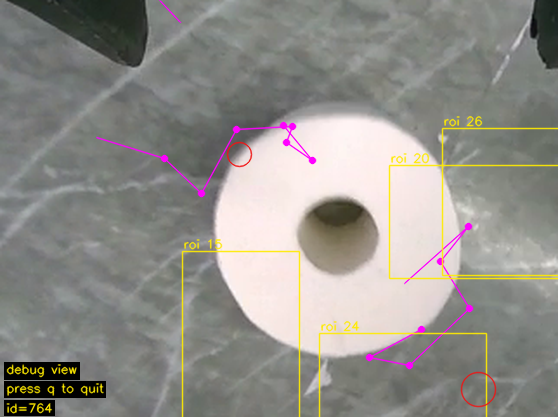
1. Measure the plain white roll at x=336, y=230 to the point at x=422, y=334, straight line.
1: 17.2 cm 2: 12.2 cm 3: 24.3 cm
2
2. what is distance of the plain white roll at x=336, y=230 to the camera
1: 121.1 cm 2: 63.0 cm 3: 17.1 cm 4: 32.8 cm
4
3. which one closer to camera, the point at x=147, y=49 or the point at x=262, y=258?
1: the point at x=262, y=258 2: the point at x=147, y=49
1
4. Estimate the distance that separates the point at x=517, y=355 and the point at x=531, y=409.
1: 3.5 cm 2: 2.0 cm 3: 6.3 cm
1
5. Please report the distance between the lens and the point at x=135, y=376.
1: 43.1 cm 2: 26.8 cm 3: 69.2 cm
1
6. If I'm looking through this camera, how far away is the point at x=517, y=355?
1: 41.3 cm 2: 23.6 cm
1
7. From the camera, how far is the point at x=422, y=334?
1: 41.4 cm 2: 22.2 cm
1
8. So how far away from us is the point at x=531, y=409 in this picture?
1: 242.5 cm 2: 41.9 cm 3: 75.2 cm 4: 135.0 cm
2
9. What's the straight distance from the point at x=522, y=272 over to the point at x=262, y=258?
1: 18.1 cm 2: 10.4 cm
1
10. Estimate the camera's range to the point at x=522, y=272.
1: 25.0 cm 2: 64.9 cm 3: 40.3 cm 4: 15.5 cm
3
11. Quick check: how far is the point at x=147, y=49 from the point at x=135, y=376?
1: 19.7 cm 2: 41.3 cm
1
